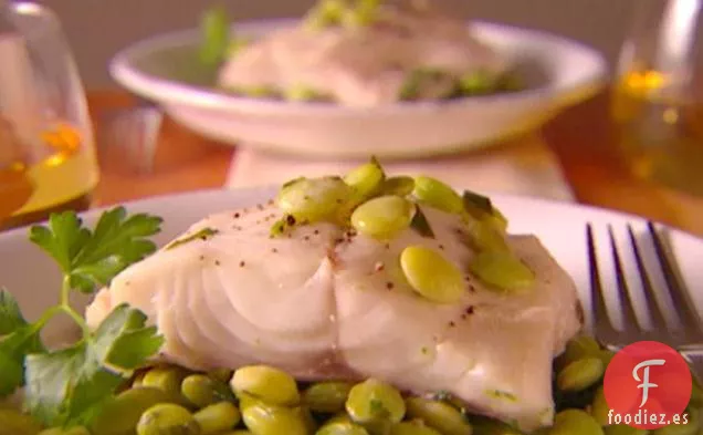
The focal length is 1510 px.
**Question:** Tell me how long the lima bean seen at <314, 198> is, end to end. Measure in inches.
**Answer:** 0.8

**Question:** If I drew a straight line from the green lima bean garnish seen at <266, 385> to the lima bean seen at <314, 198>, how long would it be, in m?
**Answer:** 0.058

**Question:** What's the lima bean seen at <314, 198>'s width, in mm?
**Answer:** 12

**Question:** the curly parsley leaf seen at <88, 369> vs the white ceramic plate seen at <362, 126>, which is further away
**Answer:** white ceramic plate

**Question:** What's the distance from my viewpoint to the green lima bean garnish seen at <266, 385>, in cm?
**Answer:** 39.3

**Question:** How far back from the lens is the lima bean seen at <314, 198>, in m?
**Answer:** 0.423

